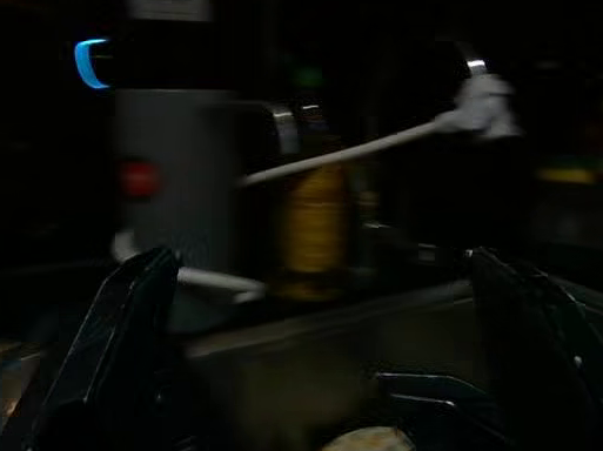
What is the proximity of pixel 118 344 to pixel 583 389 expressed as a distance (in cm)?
6.7

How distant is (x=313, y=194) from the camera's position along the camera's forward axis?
1.792ft

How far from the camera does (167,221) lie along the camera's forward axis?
0.441 metres

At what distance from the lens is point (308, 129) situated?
0.515 metres

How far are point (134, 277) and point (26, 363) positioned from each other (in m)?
0.256

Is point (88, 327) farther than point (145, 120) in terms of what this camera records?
No

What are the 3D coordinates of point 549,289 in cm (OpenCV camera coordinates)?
(4.3, 1.1, 8.4)

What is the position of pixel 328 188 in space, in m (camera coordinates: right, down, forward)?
(0.030, -0.043, 0.545)

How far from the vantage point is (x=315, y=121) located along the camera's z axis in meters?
0.510

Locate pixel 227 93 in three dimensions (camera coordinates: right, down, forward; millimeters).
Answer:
(-68, -122, 434)

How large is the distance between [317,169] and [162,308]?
1.497 ft

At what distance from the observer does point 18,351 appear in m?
0.298

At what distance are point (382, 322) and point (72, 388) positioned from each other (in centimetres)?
52.4

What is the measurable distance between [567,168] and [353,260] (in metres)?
0.382

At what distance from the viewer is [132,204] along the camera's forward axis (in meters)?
0.451

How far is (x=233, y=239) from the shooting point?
0.476m

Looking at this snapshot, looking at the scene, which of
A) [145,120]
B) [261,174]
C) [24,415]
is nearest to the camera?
[24,415]

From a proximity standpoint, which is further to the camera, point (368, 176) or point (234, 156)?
point (368, 176)

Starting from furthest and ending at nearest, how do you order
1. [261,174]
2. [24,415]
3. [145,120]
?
[261,174] > [145,120] > [24,415]

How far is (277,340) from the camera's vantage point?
0.506 meters

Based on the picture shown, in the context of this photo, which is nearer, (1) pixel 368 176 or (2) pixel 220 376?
(2) pixel 220 376

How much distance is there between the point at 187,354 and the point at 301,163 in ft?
0.723

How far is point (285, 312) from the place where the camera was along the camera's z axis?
1.745 feet
